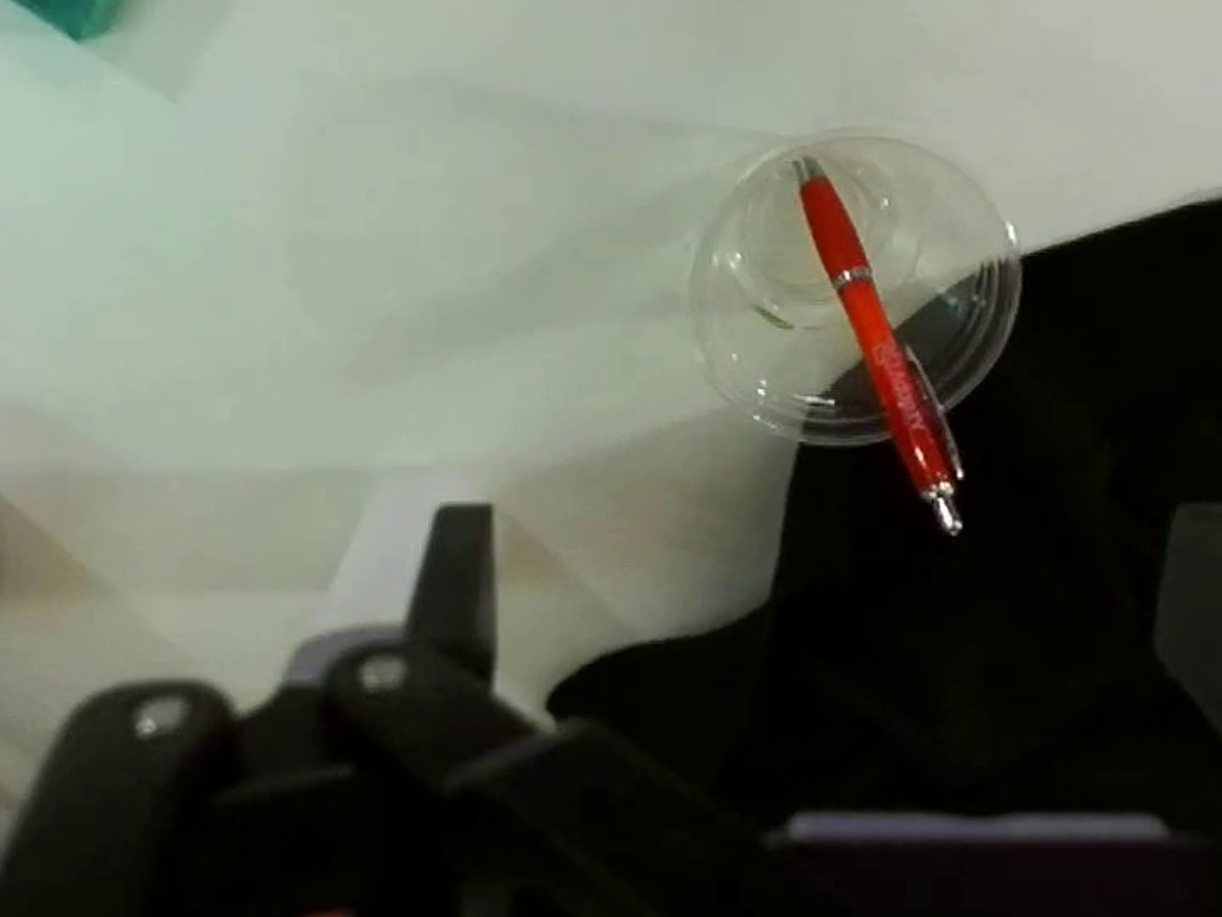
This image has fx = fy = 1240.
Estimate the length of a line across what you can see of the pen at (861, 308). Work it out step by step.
Actual span: about 13.7 cm
Edge pixels: (802, 179), (962, 527)
Span in pixels = sqrt((962 - 802)^2 + (527 - 179)^2) = 383 px
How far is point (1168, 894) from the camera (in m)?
0.089
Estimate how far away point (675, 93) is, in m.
0.406
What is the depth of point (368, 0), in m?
0.397
